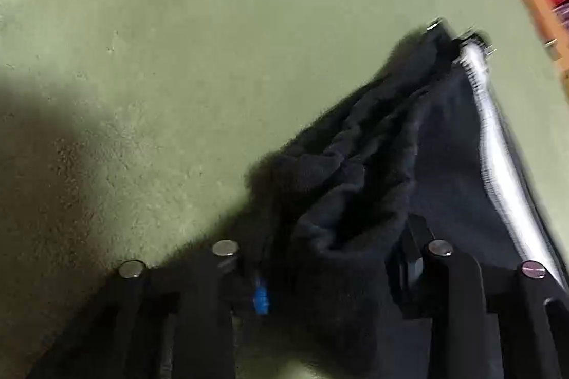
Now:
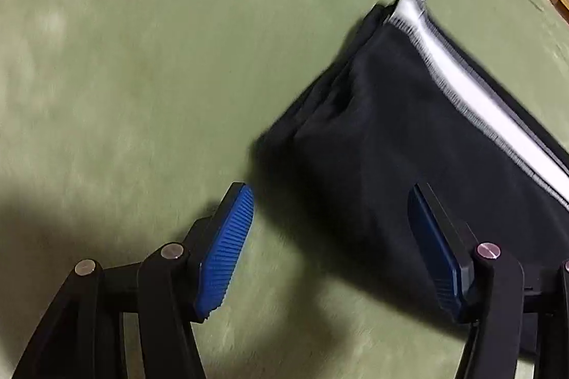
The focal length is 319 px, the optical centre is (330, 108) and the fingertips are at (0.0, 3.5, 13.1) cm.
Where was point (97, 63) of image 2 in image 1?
out of view
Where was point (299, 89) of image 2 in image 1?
[343, 91]
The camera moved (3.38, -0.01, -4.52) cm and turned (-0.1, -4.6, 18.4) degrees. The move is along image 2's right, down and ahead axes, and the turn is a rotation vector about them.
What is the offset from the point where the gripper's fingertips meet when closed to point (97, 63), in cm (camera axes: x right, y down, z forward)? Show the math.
Same point in image 1: out of view, so can't triangulate
Depth ≈ 13.8 cm
Right of the camera ≈ -12.6 cm
Down from the camera ≈ -2.4 cm
From the fingertips = (right, down, depth) - fingertips = (-12.6, -2.4, 13.8) - (0.0, 3.5, 13.1) = (-12.6, -5.9, 0.7) cm
Between the fingers? no
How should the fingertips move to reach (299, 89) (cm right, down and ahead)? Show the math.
Same point in image 1: (343, 91)
Lens distortion: small
Corrected for the turn = (343, 91) rotated by (0.1, 4.6, -18.4) degrees = (362, 83)
Shift in x = 362 - 299 = 63 px
Pixels from centre = 362 - 330 = 32 px
Depth = (focal length · move right - pixels from centre · move ahead) / shift = (319 · 3.38 - 32 · (-4.52)) / 63 = (1078.22 - (-144.64)) / 63 = 1222.86 / 63 = 19.4 cm
Right of the camera = (x - centre x) · depth / focal length = (299 - 330) · 19.4 / 319 = -1.9 cm
Down from the camera = (y - centre y) · depth / focal length = (89 - 108) · 19.4 / 319 = -1.2 cm
From the fingertips = (right, down, depth) - fingertips = (-1.9, -1.2, 19.4) - (0.0, 3.5, 13.1) = (-1.9, -4.7, 6.3) cm
Between the fingers? no
